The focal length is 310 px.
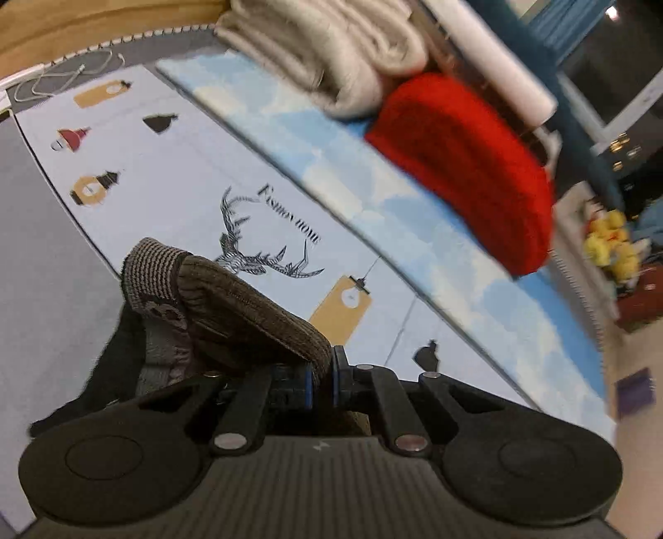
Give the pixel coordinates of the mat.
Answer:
(186,198)

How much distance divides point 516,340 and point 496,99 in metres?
0.603

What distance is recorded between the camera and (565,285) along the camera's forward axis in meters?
1.011

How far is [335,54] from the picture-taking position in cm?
60.0

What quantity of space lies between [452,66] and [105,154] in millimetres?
795

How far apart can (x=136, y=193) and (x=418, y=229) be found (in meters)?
0.536

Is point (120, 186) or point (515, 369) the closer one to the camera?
point (120, 186)

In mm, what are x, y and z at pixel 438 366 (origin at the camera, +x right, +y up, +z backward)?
(185, -150, -480)

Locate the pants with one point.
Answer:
(232,306)

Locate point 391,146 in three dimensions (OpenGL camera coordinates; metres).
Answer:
(0.161, 0.329, -0.722)

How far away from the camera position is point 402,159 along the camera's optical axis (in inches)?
28.53

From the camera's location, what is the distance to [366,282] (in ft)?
1.621

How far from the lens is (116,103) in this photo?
1.390 feet

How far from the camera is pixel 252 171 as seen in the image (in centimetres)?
49.7

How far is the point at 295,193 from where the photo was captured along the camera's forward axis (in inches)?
20.34

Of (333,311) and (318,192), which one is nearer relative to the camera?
(333,311)

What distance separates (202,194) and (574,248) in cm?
143.2

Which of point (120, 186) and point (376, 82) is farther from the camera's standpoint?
point (376, 82)

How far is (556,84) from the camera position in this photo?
56.8cm
